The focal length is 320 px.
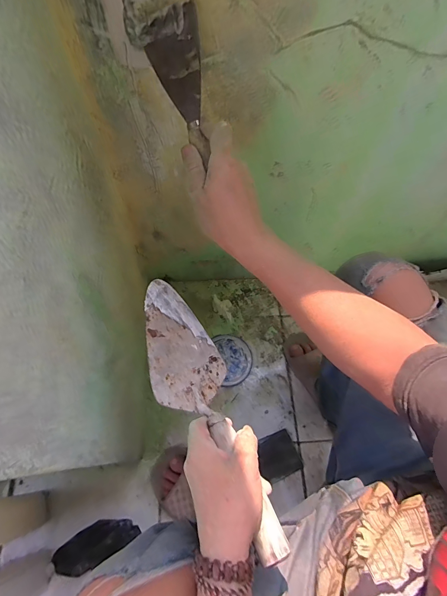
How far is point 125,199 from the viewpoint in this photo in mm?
582

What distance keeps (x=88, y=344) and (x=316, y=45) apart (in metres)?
0.451

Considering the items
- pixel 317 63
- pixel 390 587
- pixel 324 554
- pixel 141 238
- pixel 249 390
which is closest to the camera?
pixel 390 587

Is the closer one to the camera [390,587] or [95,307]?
[390,587]

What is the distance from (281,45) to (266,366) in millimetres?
612

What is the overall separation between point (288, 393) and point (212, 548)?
0.531m

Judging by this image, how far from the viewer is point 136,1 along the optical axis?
33.7 cm

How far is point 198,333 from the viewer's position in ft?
1.339

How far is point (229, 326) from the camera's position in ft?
2.673

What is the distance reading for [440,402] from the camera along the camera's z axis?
0.856 ft

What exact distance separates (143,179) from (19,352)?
38.8 cm

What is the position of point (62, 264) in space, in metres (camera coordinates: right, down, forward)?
(-0.161, -0.034, 0.326)

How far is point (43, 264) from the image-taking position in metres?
0.283

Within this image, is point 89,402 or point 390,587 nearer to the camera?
point 390,587

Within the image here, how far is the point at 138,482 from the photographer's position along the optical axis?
670mm

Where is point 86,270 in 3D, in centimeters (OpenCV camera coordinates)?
(-16.6, -3.4, 39.4)

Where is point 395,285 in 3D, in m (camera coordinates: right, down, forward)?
(0.205, -0.015, 0.388)

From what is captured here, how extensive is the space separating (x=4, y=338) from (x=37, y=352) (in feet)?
0.158

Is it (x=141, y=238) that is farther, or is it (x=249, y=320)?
(x=249, y=320)

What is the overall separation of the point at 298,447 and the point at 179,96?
69.1 cm

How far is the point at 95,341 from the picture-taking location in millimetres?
418

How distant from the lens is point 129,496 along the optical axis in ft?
2.205

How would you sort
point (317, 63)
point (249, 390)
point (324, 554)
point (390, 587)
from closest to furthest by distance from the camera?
point (390, 587) < point (324, 554) < point (317, 63) < point (249, 390)
